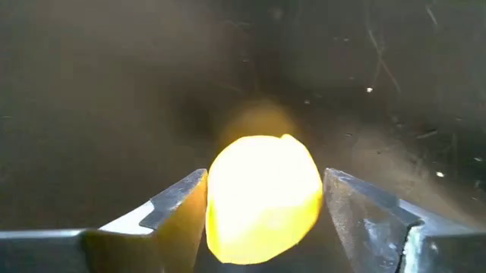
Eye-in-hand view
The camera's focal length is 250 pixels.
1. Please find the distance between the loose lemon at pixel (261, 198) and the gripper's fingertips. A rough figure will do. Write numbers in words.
One centimetre.
